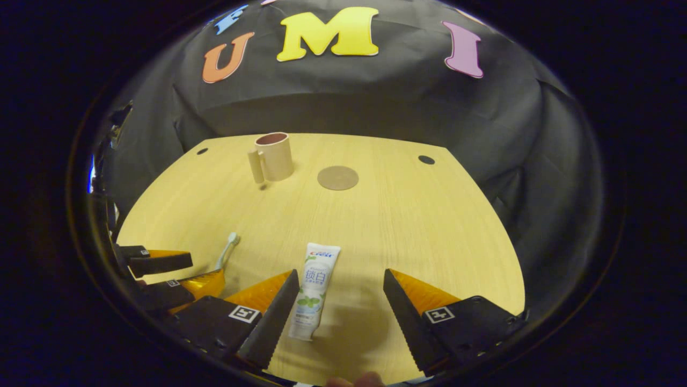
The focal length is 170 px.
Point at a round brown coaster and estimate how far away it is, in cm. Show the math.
Position in the image: (337, 178)
Edges: (317, 177), (358, 177)
Apparent span = 358 - 317 = 41 px
True span ≈ 9.2 cm
Distance from the camera = focal length * true span / apparent span = 170 * 9.2 / 41 = 38.1 cm
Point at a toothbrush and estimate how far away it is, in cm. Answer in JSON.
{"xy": [234, 238], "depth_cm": 23.6}
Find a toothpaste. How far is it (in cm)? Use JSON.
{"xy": [320, 254], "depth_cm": 22.6}
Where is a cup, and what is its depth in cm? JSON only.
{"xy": [270, 160], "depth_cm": 33.5}
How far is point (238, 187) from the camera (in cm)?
34.9
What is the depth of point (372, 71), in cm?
41.4
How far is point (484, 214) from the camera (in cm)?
30.7
